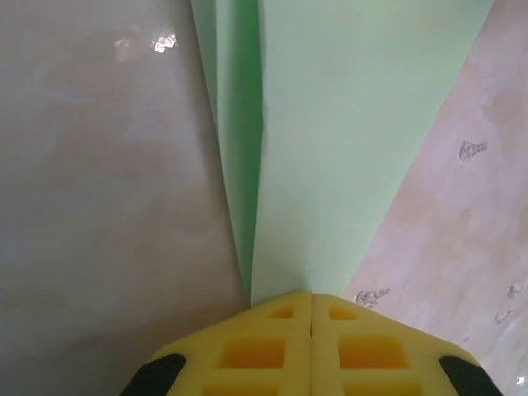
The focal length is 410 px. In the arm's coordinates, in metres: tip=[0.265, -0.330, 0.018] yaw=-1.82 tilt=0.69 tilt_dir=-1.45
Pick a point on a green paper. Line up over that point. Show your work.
Green paper: at (372, 17)
Spot straight below the gripper: (303, 306)
Error right in the picture ≈ 0.017 m
Error up in the picture ≈ 0.066 m
Picture right, in the arm's axes = (cos(yaw), sin(yaw)) = (cos(-1.82), sin(-1.82)) = (-0.247, -0.969)
Picture up, in the arm's axes = (-sin(yaw), cos(yaw)) = (0.969, -0.247)
Move = error right × picture right + error up × picture up = 0.017 × (-0.247, -0.969) + 0.066 × (0.969, -0.247) = (0.060, -0.033) m
Goal = tip + move = (0.265, -0.330) + (0.060, -0.033) = (0.325, -0.363) m
Distance to move = √(0.060² + (-0.033)²) = 0.068 m
Lined up already (within 0.02 m)? 0.068 ≥ 0.02, so no
